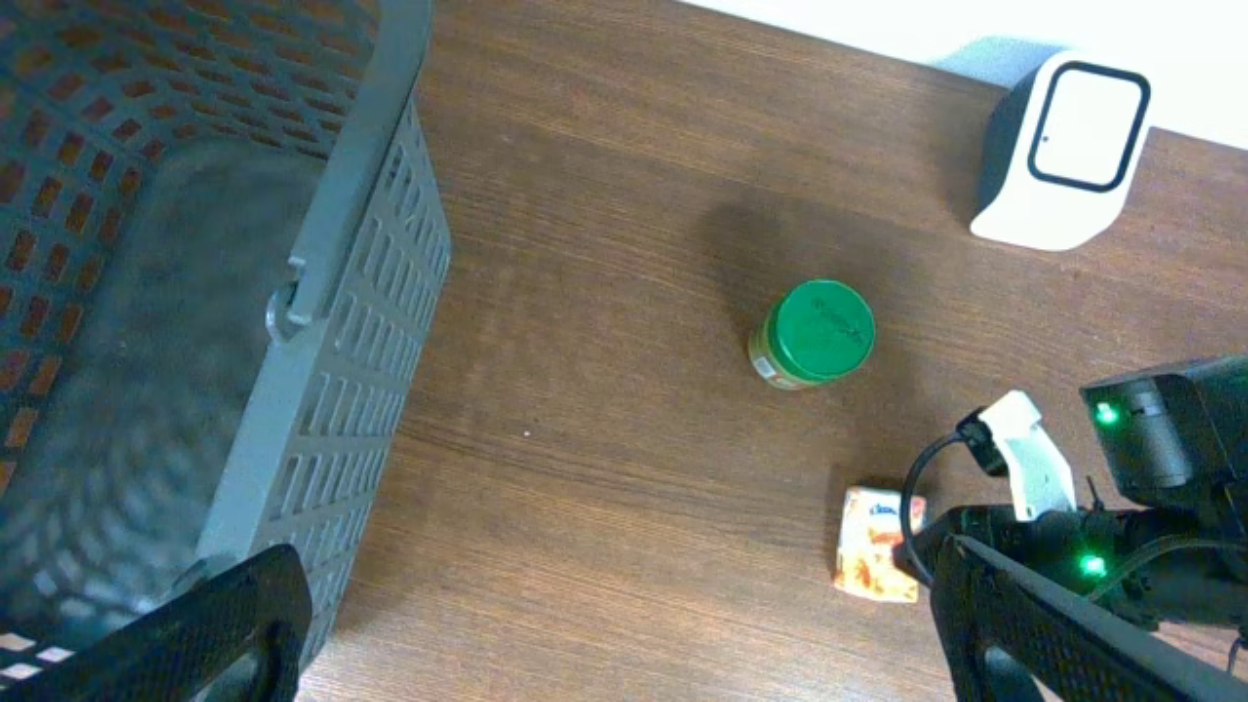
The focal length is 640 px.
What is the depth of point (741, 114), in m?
0.538
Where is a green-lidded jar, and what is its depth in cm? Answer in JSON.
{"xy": [812, 342], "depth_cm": 42.0}
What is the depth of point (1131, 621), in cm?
32.2
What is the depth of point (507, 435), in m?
0.482
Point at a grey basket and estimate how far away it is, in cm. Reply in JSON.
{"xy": [227, 240], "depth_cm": 48.4}
